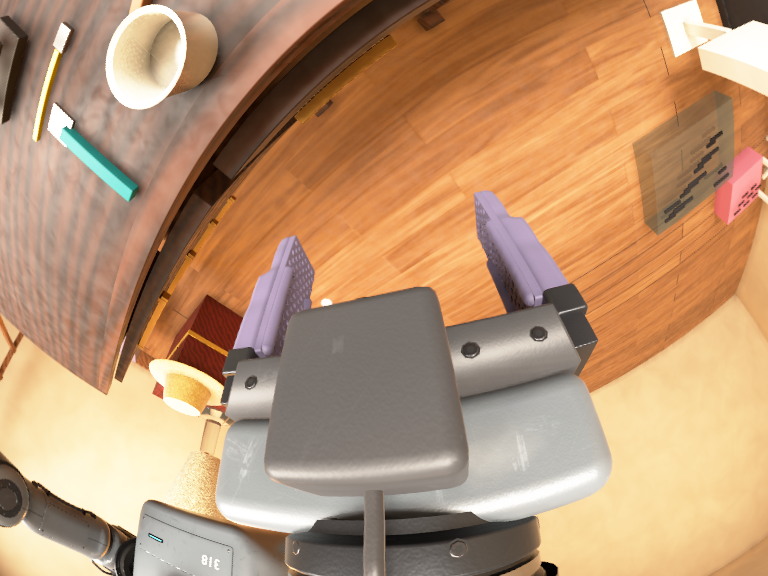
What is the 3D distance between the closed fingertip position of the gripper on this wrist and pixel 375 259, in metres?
1.16

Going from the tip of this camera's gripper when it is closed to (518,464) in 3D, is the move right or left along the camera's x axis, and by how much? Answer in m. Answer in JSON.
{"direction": "right", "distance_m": 0.023}

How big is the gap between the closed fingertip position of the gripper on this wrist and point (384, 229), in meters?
1.07

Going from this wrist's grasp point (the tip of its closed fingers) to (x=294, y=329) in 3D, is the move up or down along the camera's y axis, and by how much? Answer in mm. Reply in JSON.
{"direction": "down", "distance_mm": 37}

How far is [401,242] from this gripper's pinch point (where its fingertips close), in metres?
1.11

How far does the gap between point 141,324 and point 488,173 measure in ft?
3.95

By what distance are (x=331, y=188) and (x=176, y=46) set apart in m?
0.93

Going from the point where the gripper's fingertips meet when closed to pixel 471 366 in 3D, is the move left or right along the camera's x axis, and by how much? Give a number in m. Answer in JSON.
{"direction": "right", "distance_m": 0.018}

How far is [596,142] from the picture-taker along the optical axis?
901mm

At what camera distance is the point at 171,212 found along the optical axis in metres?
0.28

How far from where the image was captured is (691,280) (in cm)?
150.2

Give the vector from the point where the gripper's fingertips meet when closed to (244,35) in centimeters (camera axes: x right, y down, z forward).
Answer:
(-11.4, -17.3, 0.0)

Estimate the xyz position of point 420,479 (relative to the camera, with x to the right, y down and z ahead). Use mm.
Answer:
(5, 26, 34)

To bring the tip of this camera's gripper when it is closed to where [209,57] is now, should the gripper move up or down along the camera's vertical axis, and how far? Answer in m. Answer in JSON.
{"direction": "up", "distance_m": 0.152}

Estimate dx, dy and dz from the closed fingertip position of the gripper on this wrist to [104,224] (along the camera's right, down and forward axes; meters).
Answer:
(-0.366, -0.054, 0.101)

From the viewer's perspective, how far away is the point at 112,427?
1.34 m

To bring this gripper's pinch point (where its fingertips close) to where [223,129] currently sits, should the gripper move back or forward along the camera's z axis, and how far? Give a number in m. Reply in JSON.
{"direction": "forward", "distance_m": 0.066}

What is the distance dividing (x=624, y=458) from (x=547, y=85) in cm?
342.3

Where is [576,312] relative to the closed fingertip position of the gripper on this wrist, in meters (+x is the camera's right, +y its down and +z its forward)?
(0.056, 0.036, -0.079)

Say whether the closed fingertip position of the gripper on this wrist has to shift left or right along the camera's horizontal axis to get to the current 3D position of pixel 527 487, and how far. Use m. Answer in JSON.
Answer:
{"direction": "right", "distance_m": 0.024}
